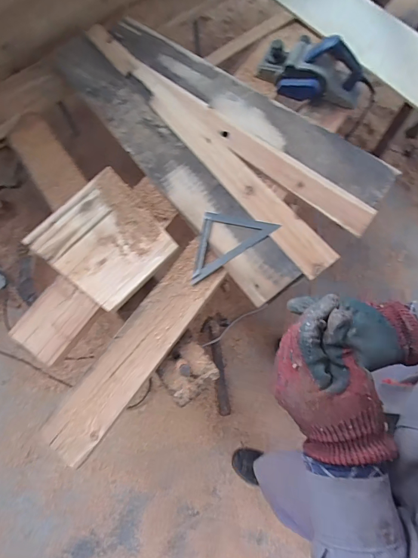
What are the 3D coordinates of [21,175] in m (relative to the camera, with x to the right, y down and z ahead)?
(-0.844, -0.463, 1.552)

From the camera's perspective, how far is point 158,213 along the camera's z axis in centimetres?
97.9

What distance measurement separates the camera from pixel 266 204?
3.162 ft

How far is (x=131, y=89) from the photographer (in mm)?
1073

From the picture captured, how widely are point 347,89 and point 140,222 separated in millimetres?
763

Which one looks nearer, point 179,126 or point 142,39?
point 179,126

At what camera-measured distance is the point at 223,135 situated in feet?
3.424

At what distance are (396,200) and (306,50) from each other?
0.892 m

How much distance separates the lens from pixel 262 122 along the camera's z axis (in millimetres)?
1058

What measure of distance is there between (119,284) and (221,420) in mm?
738

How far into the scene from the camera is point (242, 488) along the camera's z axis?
1292 millimetres

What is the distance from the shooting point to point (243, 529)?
4.148ft

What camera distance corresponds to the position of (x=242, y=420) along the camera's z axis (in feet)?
4.397

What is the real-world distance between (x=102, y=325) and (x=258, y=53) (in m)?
1.159

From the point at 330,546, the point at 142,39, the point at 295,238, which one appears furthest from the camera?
the point at 142,39

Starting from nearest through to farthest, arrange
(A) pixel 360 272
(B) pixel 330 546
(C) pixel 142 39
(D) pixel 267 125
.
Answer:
1. (B) pixel 330 546
2. (D) pixel 267 125
3. (C) pixel 142 39
4. (A) pixel 360 272

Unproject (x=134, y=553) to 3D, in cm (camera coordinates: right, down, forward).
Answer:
(-26.7, 97.7, 123.0)

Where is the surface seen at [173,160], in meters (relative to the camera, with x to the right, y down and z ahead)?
(-0.104, -0.345, 1.006)

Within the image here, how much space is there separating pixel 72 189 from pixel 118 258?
296 mm

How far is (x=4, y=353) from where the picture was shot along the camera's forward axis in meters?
1.401

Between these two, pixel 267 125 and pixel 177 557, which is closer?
pixel 267 125

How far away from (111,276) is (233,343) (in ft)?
2.210

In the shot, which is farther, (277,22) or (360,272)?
(360,272)
